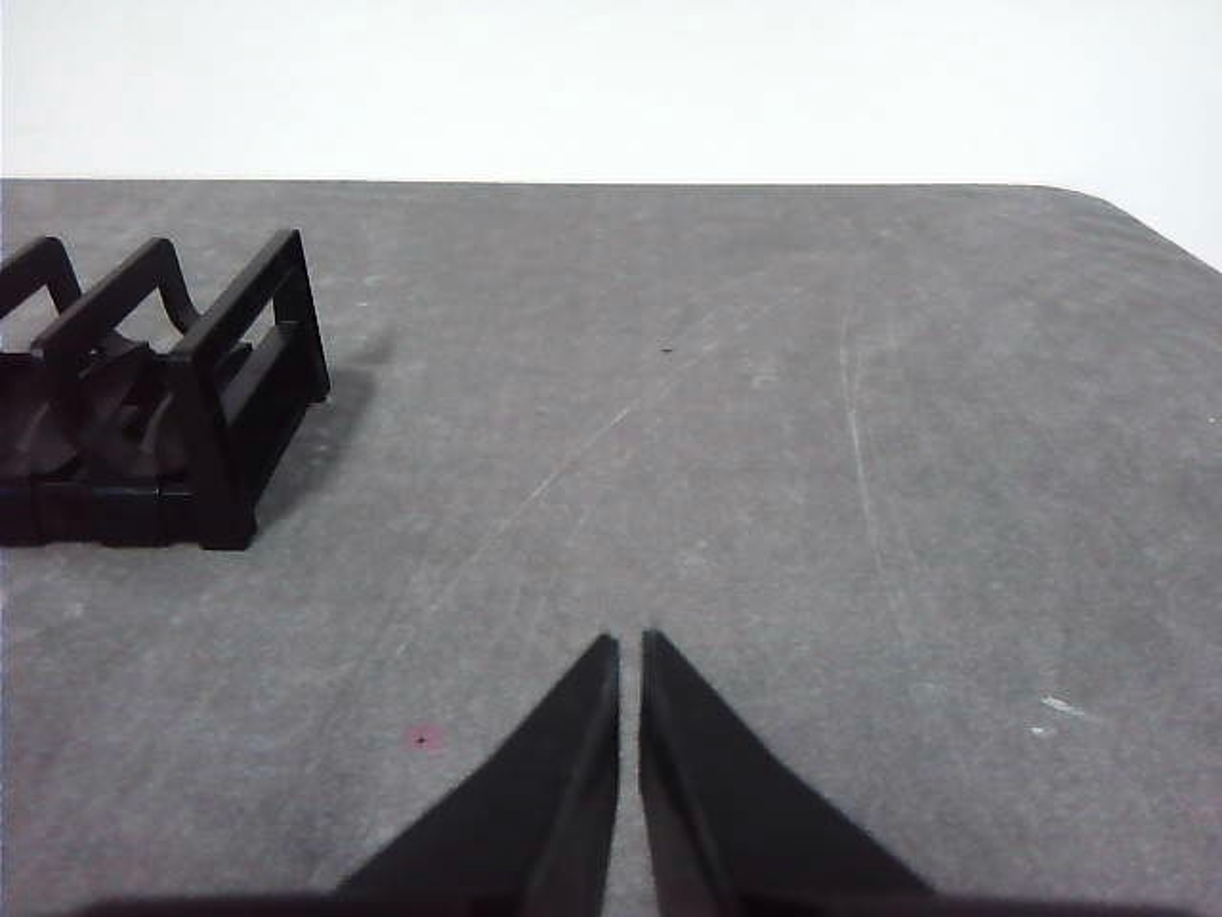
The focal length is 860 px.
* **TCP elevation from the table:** 0.114 m
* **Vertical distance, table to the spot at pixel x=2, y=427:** 0.028 m
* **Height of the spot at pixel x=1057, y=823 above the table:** 0.000 m
